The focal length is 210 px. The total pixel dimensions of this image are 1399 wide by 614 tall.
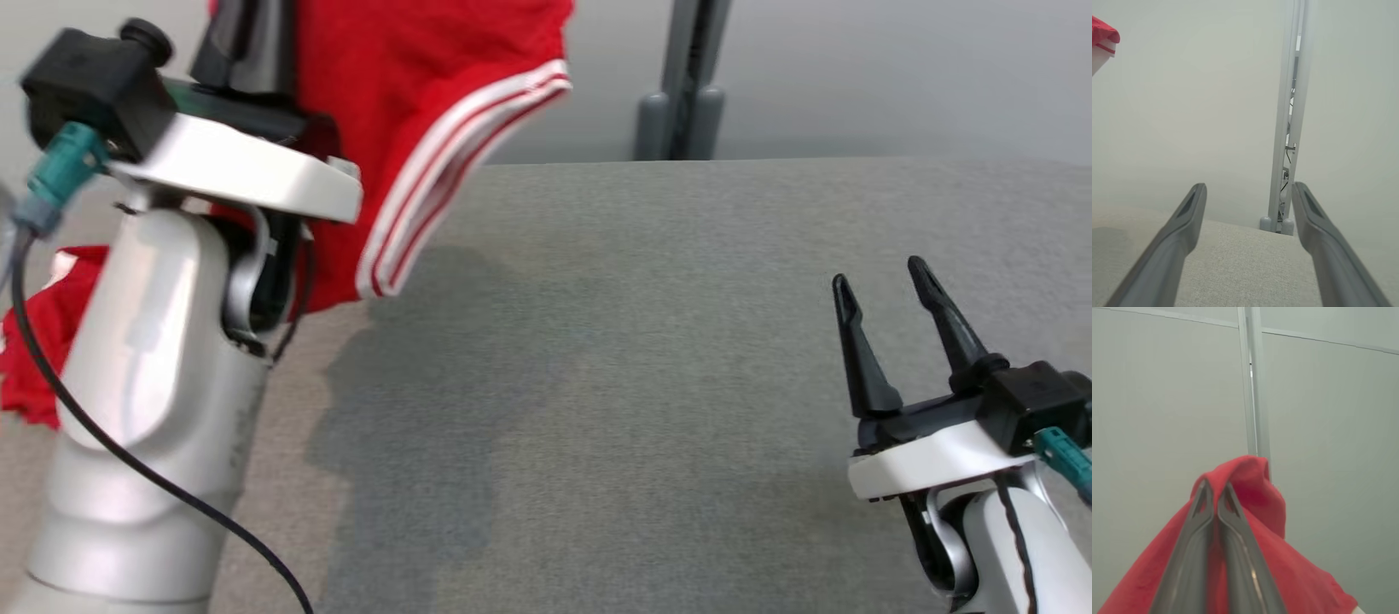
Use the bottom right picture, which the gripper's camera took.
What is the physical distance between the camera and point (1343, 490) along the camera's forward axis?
2.560ft

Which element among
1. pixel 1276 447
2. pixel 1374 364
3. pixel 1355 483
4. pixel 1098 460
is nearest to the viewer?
pixel 1098 460

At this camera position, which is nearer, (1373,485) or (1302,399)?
(1302,399)

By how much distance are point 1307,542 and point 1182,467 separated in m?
0.473

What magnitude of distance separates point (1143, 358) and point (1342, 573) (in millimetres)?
929

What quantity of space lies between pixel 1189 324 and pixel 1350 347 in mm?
604

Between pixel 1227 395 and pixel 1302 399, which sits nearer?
pixel 1227 395

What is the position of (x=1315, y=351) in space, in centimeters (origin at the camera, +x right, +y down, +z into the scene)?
(24.1, -38.1, 77.2)

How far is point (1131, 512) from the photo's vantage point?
0.490 meters

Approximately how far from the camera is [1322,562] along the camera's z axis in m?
0.720

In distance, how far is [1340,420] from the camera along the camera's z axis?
792mm

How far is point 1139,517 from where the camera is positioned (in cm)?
49.7

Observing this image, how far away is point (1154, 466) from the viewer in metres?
0.523

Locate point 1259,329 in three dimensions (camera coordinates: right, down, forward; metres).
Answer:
(0.041, -0.412, 0.680)

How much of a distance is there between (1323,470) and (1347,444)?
0.465 ft

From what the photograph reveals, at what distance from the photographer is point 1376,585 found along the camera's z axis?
807 millimetres

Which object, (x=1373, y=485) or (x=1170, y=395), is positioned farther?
(x=1373, y=485)

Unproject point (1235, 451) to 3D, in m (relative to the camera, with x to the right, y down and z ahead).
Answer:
(-0.030, -0.027, 0.623)

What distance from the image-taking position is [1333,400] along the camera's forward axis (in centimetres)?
78.7

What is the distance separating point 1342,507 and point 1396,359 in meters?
0.670

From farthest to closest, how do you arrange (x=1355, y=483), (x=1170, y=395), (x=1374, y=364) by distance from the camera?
(x=1374, y=364)
(x=1355, y=483)
(x=1170, y=395)

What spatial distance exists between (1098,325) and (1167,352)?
179 millimetres

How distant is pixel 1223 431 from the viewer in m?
0.611
